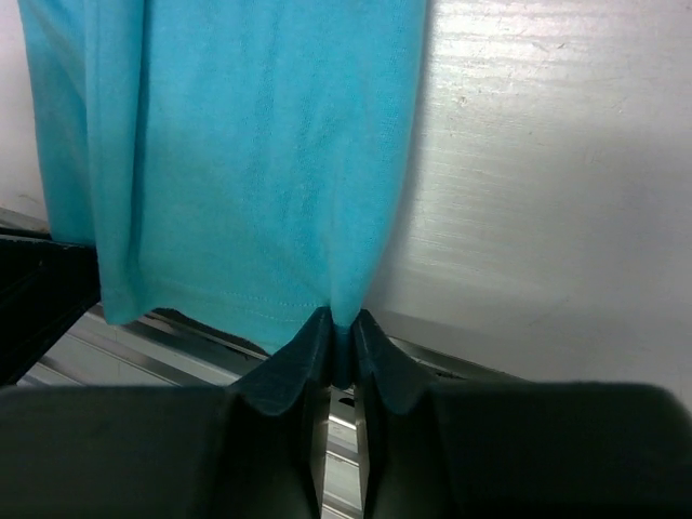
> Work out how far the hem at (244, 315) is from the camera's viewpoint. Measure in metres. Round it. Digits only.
0.16
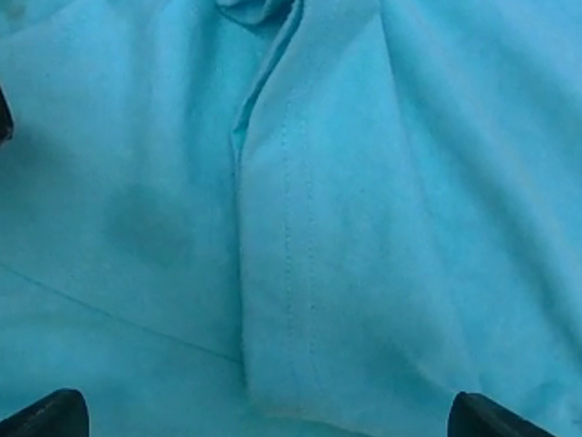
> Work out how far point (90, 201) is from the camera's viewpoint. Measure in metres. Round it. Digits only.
0.19
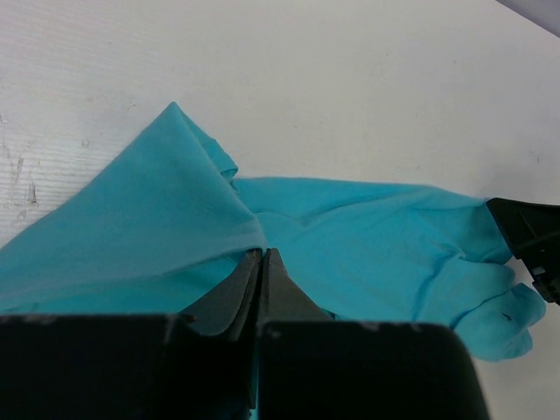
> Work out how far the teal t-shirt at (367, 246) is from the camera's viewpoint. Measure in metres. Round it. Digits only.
0.32
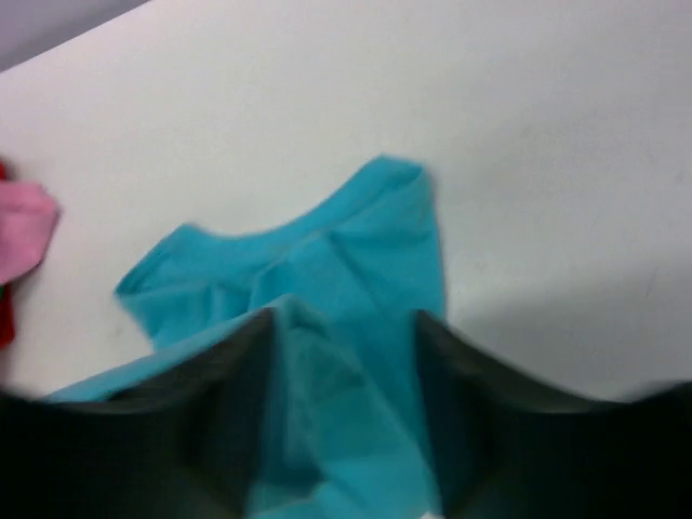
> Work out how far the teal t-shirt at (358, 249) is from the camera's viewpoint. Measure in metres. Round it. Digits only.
0.27
